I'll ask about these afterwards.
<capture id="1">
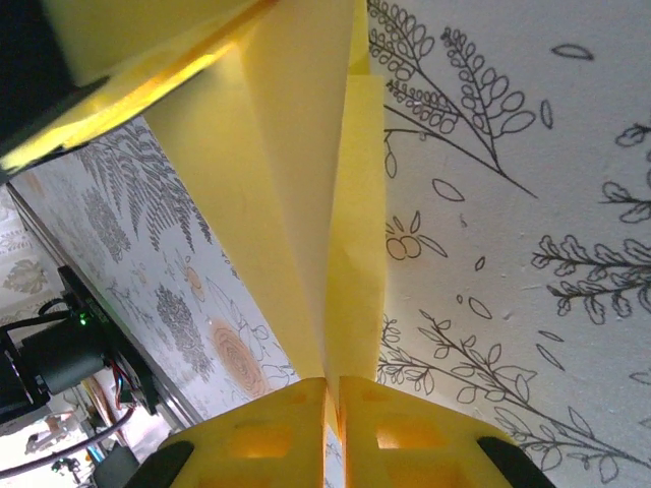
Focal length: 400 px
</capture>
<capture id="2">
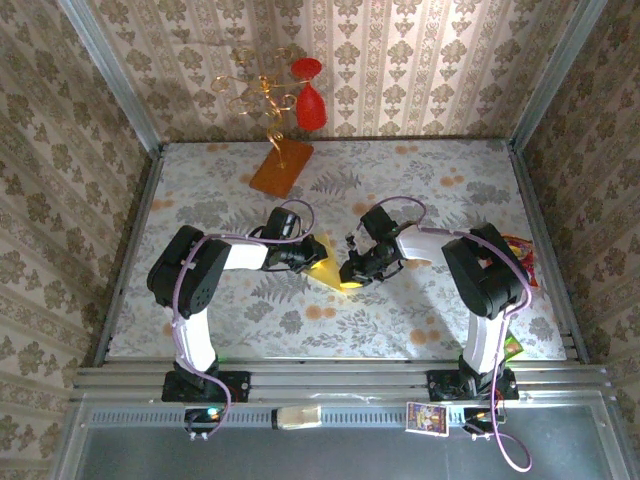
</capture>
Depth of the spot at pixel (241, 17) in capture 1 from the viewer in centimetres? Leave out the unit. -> 7.2
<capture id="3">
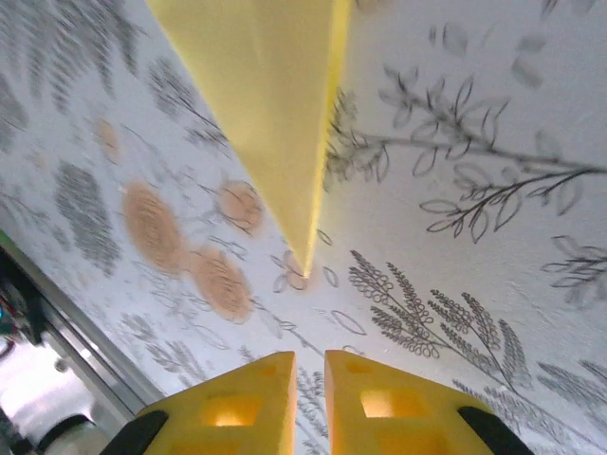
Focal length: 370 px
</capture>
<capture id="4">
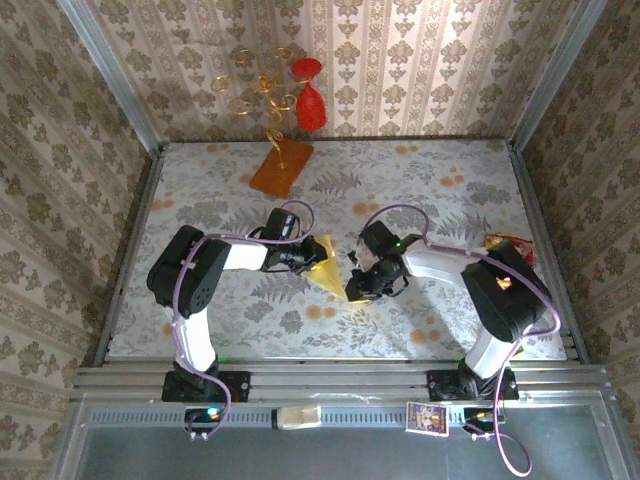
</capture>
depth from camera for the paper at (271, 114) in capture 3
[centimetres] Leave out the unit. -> 9.7
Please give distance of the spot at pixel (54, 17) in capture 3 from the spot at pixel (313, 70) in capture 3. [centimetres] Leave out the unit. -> 12.2
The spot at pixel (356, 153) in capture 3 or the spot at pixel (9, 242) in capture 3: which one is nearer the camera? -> spot at pixel (356, 153) in capture 3
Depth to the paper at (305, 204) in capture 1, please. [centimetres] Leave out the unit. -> 9.4
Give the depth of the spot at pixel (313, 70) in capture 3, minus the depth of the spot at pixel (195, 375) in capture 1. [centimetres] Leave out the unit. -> -15.8
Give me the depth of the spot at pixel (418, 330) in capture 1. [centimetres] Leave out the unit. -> 9.0
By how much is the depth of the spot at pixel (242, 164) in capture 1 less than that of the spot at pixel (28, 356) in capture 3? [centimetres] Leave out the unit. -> 23.2
